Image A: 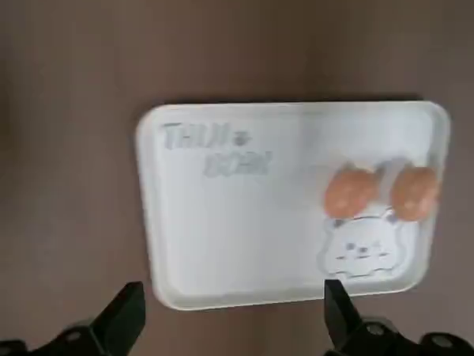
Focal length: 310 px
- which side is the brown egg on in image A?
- right
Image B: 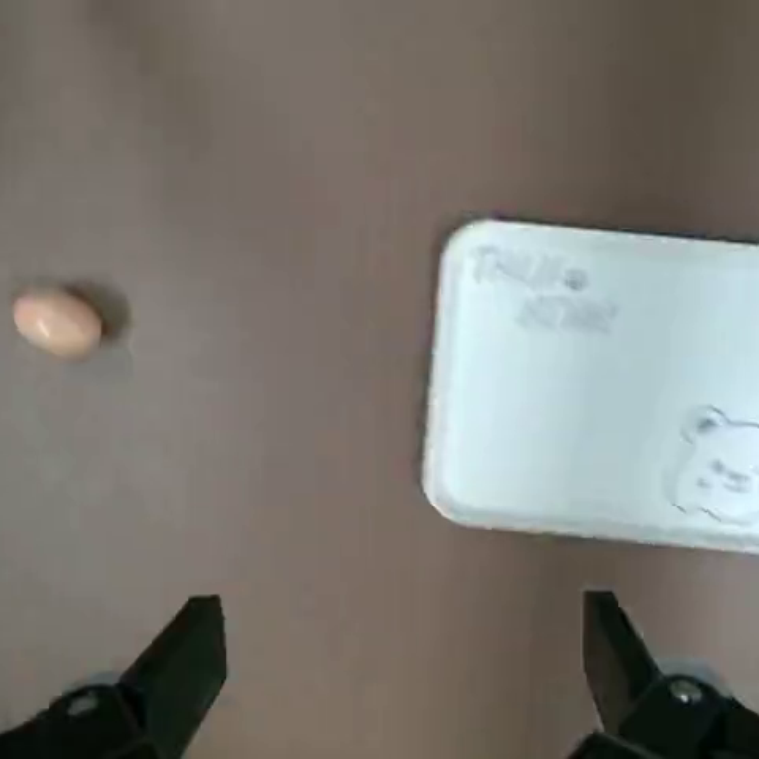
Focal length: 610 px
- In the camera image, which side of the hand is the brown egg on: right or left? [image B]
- left
